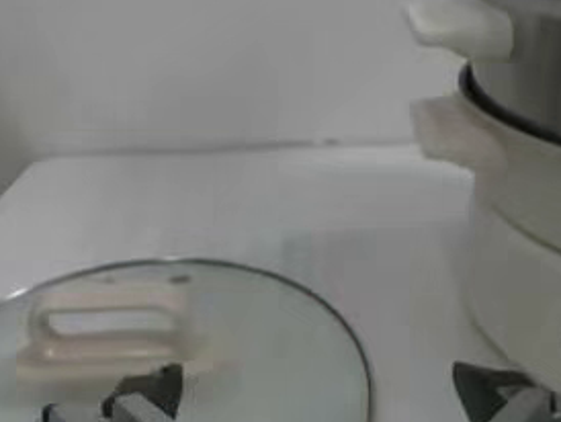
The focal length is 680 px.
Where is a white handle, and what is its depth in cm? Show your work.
Position in the image: (457, 23)
Edges: (408, 24), (510, 24)
Apparent size = 510 − 408 = 102 px
Actual size ≈ 4.9 cm
Depth = focal length × actual size / apparent size = 680 × 4.9 / 102 = 32.7 cm
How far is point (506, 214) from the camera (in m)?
0.353
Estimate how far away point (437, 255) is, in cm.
51.1
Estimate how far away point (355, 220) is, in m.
0.566
